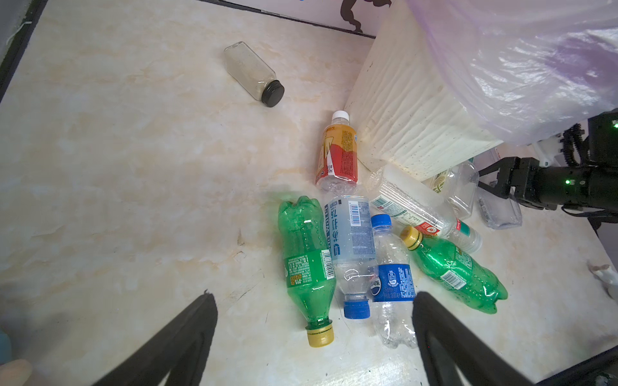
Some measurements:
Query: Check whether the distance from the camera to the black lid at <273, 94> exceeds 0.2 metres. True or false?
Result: True.
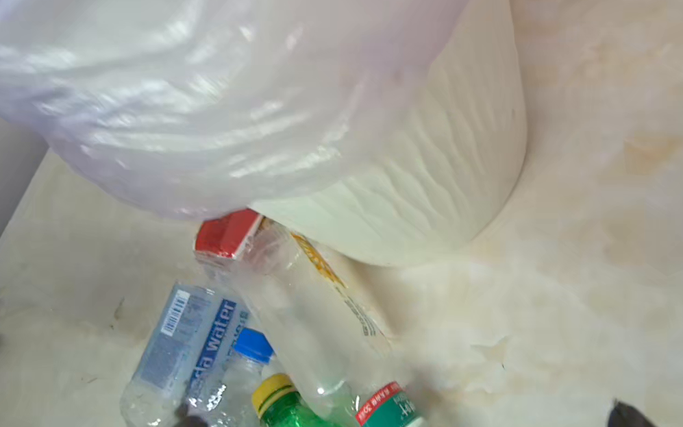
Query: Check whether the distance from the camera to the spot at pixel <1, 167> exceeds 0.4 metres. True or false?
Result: True.
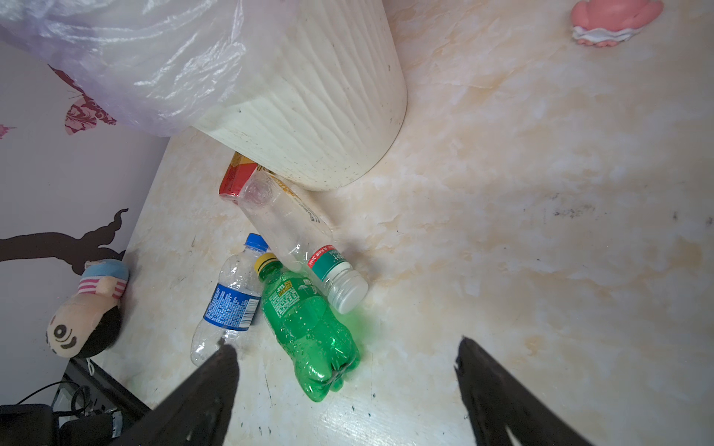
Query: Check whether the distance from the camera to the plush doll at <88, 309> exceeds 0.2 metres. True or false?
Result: True.
